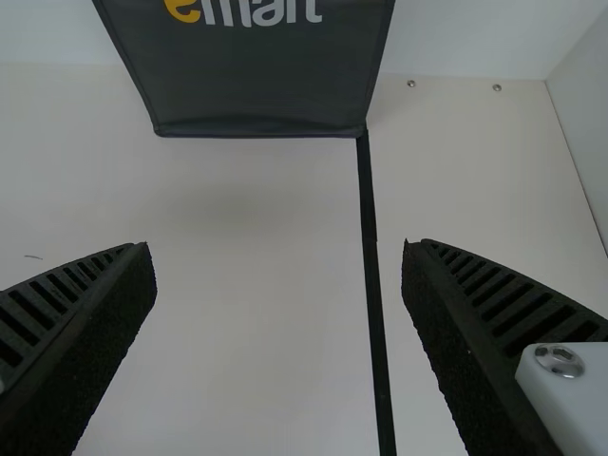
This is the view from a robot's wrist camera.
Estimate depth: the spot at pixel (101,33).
20.9 inches
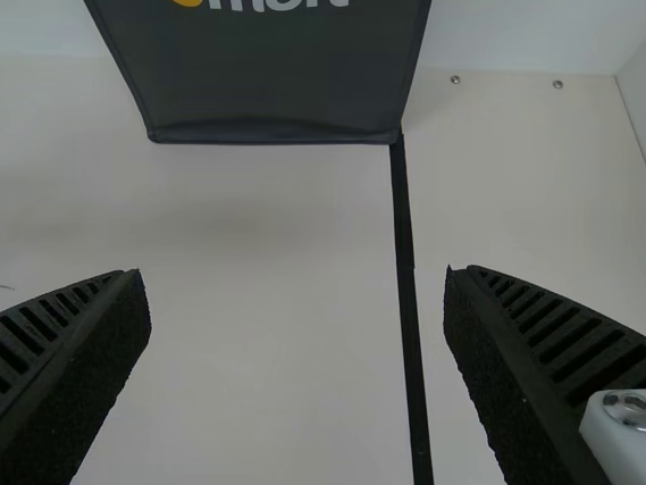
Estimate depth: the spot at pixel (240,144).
20.9 inches
